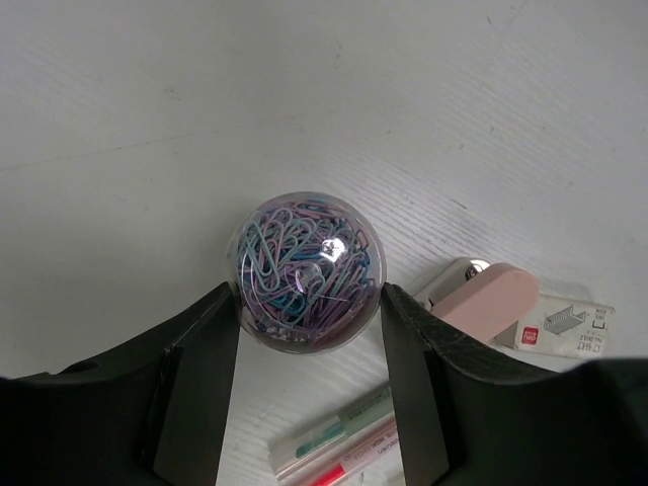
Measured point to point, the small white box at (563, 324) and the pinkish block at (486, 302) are 6.2 cm apart.
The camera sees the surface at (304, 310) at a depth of 13.6 cm.
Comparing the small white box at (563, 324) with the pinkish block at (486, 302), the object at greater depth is the small white box.
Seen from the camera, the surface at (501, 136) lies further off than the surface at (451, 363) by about 13.6 cm.
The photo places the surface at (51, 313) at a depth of 17.5 cm.
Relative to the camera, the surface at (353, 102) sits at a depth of 19.6 cm.
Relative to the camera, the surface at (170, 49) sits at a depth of 18.2 cm.
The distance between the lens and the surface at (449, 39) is 20.4 cm.
